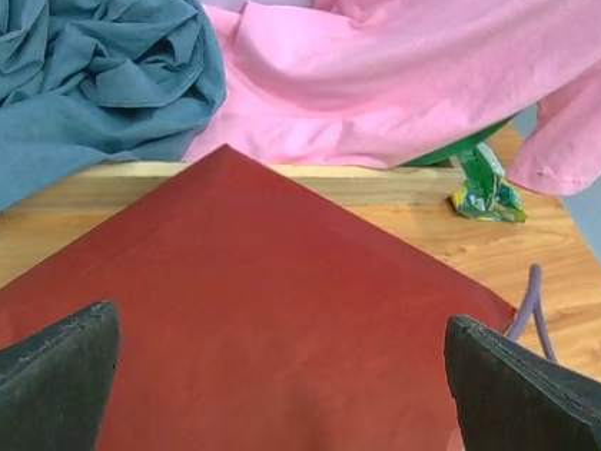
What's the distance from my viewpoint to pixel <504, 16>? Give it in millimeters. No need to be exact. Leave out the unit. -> 527
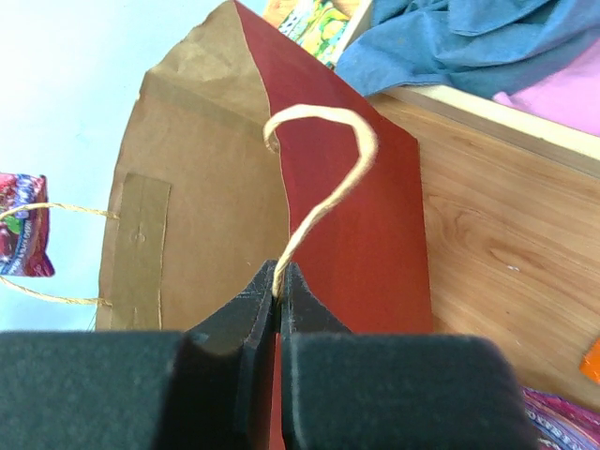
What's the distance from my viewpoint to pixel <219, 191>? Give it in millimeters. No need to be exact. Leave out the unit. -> 283
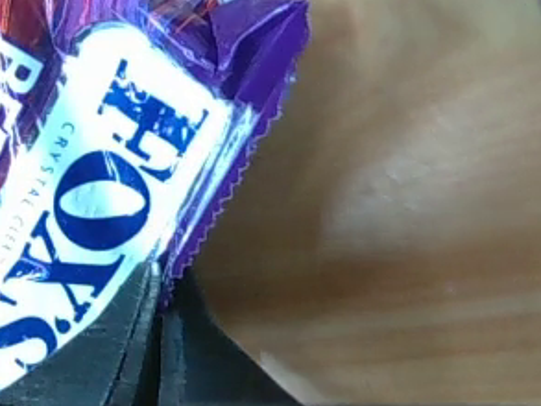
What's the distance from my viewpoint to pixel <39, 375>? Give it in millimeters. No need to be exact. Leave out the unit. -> 86
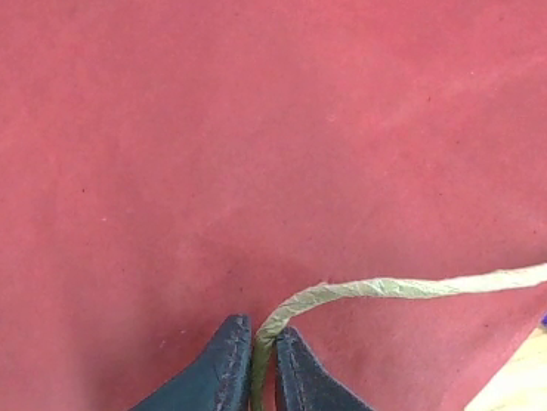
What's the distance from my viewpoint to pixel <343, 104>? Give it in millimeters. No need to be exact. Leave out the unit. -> 180
